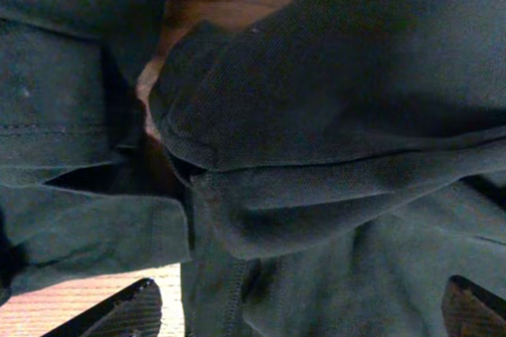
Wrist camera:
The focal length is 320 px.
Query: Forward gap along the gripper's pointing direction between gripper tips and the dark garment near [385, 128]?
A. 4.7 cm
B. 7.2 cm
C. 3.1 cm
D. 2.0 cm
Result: A
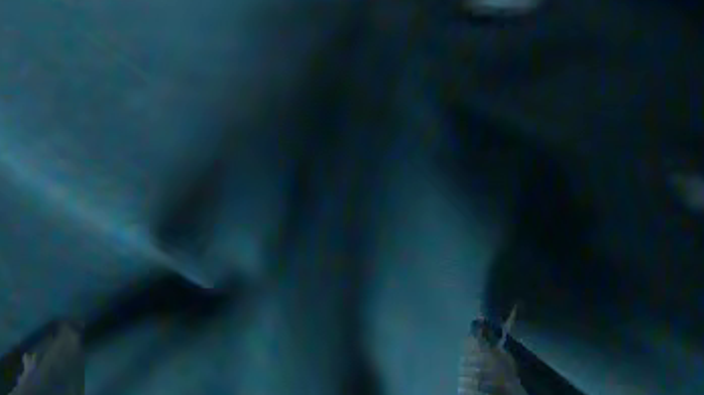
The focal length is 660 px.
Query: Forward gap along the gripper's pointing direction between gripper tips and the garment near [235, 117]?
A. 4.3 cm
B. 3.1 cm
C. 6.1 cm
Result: C
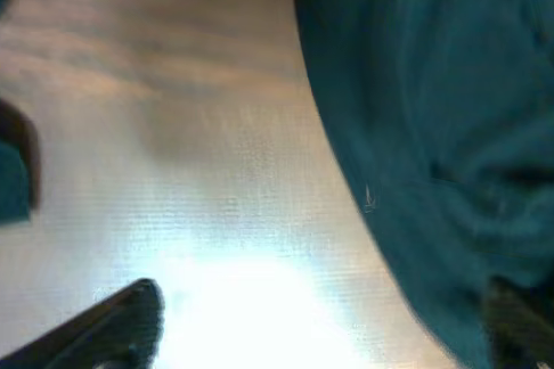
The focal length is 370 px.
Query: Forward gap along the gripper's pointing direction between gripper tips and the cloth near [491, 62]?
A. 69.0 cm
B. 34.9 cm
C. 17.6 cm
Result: C
